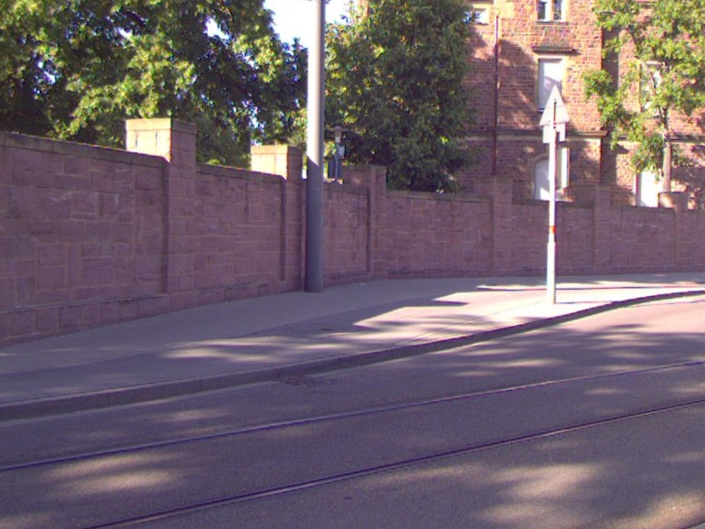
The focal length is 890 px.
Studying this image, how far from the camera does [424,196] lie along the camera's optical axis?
22.8m

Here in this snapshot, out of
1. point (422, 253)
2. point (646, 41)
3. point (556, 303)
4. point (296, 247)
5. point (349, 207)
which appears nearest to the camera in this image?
point (556, 303)

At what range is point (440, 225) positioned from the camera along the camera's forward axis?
23194 mm

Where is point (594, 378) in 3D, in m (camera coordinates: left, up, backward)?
(-2.46, -1.11, -9.19)

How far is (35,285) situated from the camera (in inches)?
409

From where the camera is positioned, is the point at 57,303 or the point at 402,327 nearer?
the point at 57,303

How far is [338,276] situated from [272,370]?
33.7ft

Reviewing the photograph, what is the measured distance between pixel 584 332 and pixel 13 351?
7.65 meters

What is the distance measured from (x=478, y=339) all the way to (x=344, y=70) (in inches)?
607

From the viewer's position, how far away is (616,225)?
94.3 feet

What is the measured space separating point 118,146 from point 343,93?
49.3 feet

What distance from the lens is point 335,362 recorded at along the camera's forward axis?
9.87m

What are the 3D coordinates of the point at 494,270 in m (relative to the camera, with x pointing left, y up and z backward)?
(-3.78, -0.15, -23.97)

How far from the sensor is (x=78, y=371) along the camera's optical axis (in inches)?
321

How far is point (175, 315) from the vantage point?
1188 cm

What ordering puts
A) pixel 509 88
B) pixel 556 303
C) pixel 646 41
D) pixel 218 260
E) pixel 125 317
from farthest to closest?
pixel 509 88, pixel 646 41, pixel 556 303, pixel 218 260, pixel 125 317

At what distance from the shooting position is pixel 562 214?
26.8 meters

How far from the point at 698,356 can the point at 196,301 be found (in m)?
7.06

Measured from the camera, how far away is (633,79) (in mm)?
44571

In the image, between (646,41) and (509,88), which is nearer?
(646,41)

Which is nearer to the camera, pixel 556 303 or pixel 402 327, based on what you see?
pixel 402 327

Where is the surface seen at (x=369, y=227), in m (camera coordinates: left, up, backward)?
(-0.40, 0.85, -21.38)

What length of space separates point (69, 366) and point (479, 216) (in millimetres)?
17094
